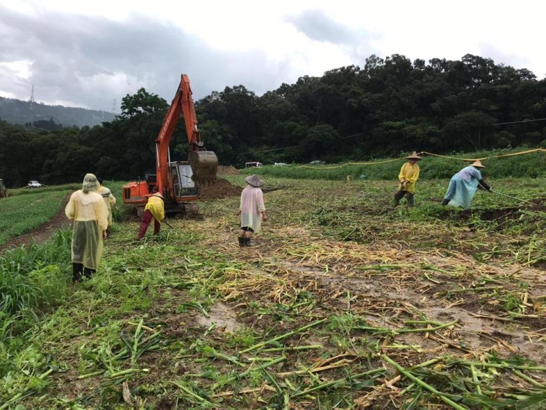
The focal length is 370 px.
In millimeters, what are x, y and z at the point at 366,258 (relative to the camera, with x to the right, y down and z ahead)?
(1424, 818, 5695)

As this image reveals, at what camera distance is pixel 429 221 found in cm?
789

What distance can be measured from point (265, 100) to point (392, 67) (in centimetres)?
1995

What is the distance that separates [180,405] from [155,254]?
4.33 m

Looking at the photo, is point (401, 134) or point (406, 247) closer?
point (406, 247)

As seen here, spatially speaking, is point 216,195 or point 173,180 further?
point 216,195

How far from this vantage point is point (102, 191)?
27.0ft

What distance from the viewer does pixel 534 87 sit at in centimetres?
3750

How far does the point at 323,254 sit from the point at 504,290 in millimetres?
2630

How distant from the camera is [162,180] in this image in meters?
11.6

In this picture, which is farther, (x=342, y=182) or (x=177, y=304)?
(x=342, y=182)

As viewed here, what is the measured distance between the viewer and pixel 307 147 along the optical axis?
51.0m

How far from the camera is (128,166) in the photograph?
48875 millimetres

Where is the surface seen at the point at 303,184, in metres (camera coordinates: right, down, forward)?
(1.80, -1.23, 22.11)

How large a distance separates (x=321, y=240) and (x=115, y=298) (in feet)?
13.3

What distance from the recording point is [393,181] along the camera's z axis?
19.7 metres

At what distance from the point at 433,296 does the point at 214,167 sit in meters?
7.20

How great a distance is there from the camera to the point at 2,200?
85.1 feet

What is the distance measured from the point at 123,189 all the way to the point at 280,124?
1686 inches

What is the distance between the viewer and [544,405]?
7.13ft

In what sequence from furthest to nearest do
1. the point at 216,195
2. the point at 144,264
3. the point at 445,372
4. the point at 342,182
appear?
the point at 342,182, the point at 216,195, the point at 144,264, the point at 445,372

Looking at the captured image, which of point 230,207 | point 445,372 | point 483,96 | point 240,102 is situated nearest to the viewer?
point 445,372

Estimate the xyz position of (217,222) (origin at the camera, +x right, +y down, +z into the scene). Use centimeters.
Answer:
(-158, 50, 1068)
